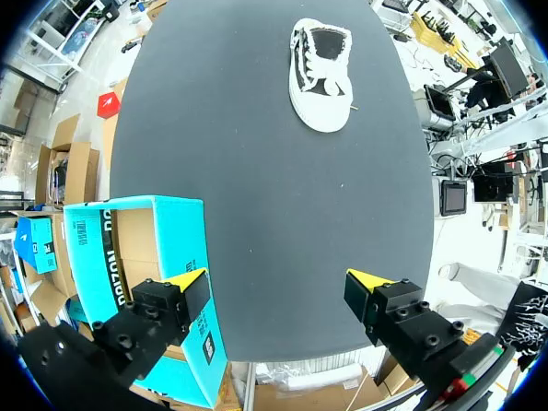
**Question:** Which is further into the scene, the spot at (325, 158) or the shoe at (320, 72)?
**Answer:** The spot at (325, 158)

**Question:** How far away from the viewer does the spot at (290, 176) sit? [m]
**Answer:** 0.314 m

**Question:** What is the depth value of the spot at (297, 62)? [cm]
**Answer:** 27.1 cm

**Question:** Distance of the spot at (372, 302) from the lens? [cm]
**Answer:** 7.4 cm

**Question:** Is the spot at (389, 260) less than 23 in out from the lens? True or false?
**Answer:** True

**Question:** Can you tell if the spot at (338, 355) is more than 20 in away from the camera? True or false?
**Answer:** False

